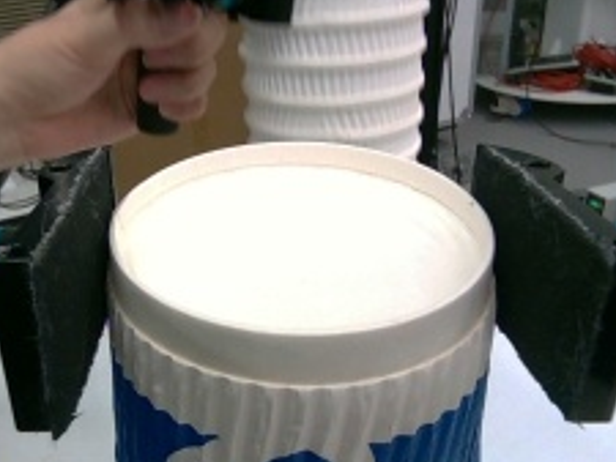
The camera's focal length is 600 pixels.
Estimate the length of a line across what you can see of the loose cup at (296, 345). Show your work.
True span ≈ 5.5 cm
Opposite edges: (113, 345), (491, 345)
Span in the image = 491 - 113 = 378 px
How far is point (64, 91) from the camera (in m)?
0.28
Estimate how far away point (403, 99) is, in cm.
24.1
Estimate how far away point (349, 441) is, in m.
0.08
